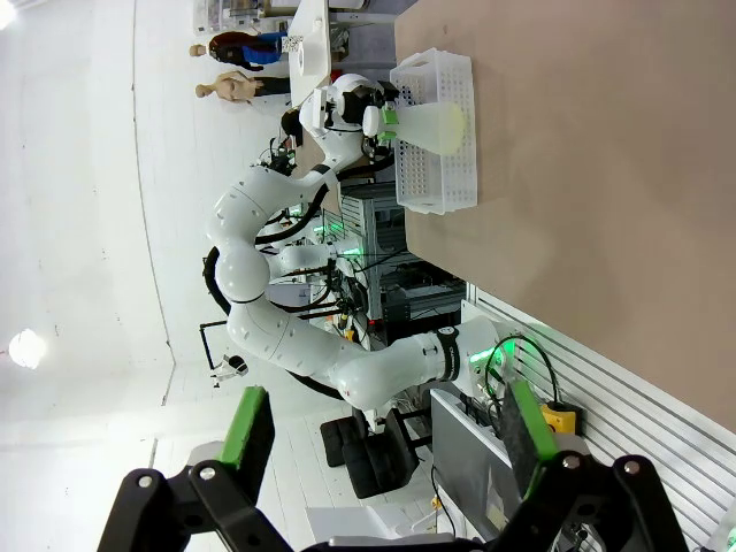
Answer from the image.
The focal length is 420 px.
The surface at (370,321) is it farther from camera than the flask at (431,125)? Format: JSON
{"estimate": true}

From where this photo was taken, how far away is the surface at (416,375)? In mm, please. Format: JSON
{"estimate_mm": 876}

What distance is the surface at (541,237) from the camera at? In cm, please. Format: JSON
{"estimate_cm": 57.0}

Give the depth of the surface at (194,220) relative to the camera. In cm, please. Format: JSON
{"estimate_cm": 366.9}

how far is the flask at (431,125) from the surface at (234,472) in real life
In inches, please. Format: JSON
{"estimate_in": 26.2}

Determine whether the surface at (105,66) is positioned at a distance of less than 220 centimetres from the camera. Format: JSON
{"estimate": false}

